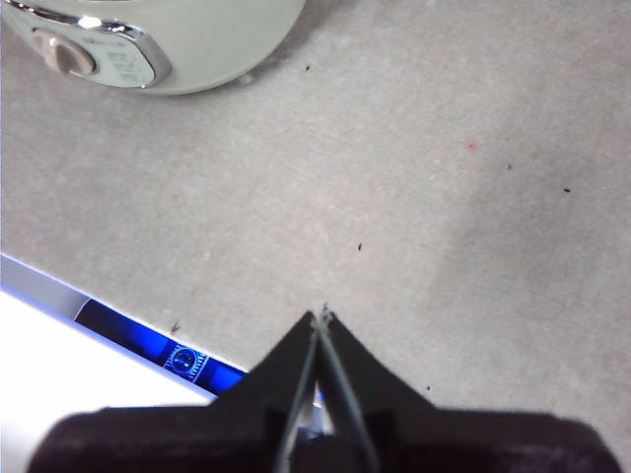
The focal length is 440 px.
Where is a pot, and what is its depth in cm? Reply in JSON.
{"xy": [198, 40], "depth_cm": 30.9}
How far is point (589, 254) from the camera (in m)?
0.380
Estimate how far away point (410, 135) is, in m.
0.393
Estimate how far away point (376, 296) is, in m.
0.368
